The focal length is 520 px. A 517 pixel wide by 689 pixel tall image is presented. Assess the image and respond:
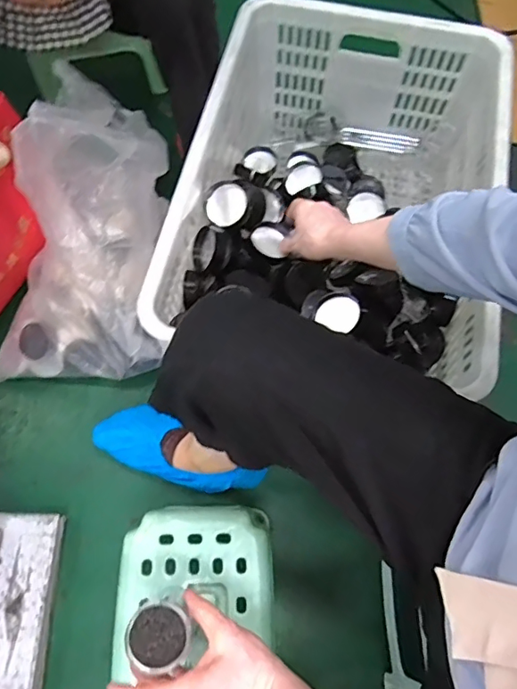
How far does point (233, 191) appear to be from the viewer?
2.350ft

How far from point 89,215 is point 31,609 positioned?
1.835 feet

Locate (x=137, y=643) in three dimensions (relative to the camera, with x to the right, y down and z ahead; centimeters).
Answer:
(-11.6, 28.6, 50.3)

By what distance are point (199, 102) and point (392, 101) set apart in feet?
1.196

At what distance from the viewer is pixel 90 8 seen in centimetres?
79.3

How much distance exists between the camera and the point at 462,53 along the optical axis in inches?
30.84

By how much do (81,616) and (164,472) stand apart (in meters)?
0.249

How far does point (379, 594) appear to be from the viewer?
72.5 centimetres

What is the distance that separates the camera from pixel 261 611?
628 millimetres

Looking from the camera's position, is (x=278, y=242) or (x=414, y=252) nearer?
(x=414, y=252)

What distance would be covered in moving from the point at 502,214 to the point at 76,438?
2.419ft

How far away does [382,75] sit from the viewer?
2.818 ft

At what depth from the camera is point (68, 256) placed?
723 millimetres

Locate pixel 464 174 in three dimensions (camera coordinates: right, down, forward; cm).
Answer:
(33.6, -27.8, 83.2)

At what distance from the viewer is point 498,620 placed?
35.4 centimetres

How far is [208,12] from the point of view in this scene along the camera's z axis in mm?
703

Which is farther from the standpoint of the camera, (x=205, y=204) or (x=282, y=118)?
(x=282, y=118)

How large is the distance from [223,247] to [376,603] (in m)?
0.537

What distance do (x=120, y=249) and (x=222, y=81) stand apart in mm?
289

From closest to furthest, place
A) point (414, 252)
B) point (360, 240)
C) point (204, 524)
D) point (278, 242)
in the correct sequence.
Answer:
point (414, 252) < point (360, 240) < point (204, 524) < point (278, 242)

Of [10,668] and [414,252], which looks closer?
[414,252]

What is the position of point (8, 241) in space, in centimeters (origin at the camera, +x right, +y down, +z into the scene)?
(-38.1, -15.8, 78.6)

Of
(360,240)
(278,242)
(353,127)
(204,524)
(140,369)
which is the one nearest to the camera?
(360,240)
